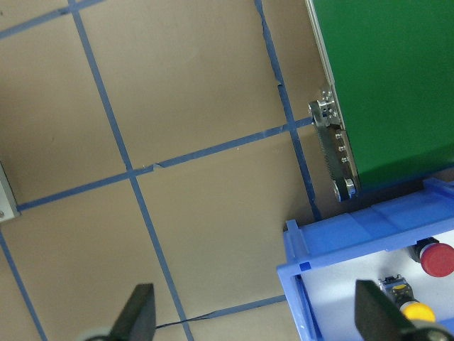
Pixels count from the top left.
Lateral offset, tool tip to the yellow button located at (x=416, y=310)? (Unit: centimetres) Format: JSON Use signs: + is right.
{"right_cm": 20.0}
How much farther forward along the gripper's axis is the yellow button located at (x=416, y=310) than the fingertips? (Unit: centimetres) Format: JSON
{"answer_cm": 19.9}
